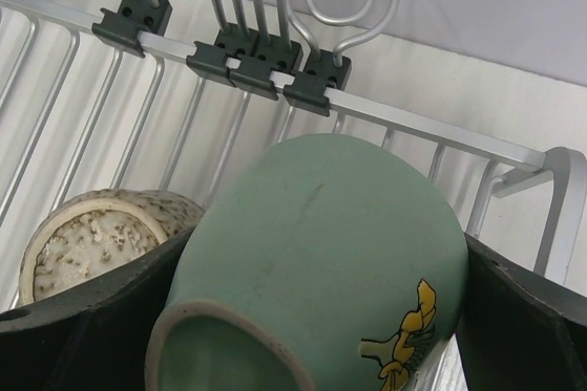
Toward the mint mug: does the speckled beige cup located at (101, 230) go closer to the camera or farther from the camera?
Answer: Closer.
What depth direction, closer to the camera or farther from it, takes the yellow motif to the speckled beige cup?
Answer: Farther.
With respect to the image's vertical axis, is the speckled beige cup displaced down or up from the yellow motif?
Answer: Up.
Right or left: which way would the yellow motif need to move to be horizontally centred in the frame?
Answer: Left.
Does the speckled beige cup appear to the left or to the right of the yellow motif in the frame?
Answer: Left.
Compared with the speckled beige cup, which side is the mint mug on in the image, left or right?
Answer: Right.
